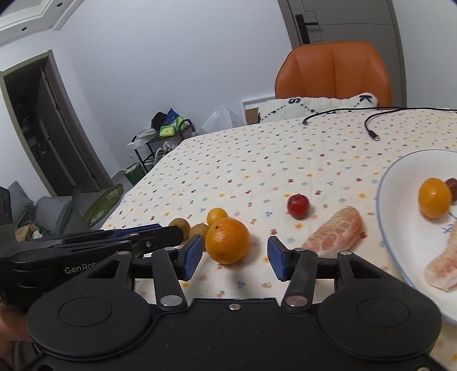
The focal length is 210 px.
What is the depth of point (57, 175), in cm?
257.5
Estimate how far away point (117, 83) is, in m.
1.77
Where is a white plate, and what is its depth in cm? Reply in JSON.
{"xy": [413, 239], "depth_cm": 13.6}
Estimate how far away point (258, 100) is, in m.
1.60
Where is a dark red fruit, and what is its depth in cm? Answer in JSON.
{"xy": [299, 202], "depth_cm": 20.9}
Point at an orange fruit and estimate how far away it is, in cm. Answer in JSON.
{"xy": [227, 240], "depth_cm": 18.3}
